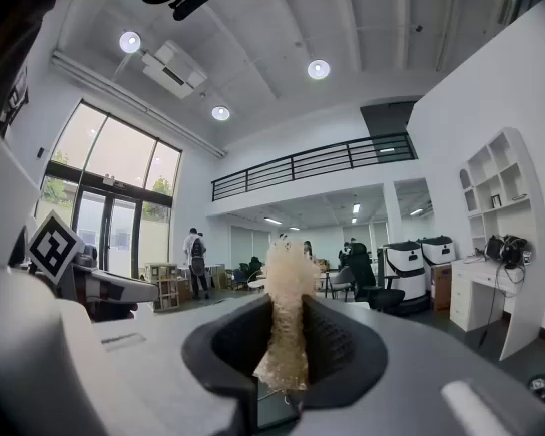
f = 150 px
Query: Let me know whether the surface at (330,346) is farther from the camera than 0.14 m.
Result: no
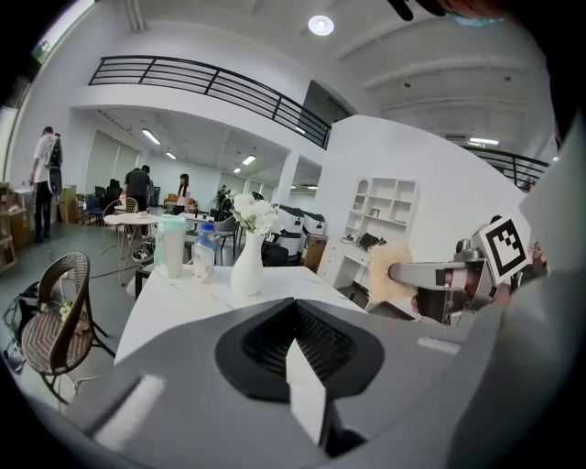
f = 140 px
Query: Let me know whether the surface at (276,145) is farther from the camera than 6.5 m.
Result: no
